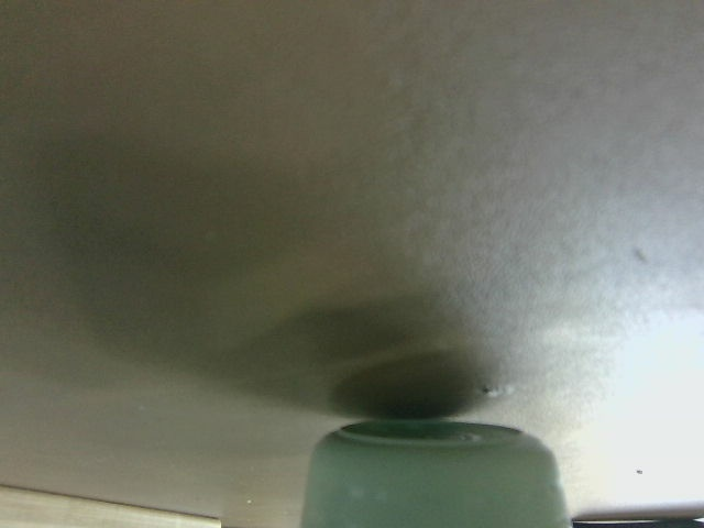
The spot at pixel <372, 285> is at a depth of 78 mm.
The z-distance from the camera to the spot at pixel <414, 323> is 90 mm.
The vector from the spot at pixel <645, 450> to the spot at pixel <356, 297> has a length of 159 mm.
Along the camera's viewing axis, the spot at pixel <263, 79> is 46 mm out.
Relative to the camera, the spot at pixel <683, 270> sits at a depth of 75 mm.
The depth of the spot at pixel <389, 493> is 103 mm.
